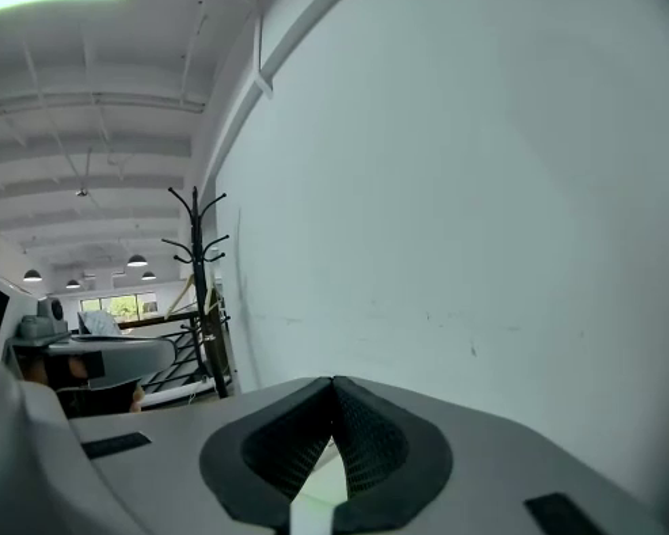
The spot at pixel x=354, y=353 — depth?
49.4 cm

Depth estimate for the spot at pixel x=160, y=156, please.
272.0 cm

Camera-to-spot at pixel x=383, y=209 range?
41.8 cm

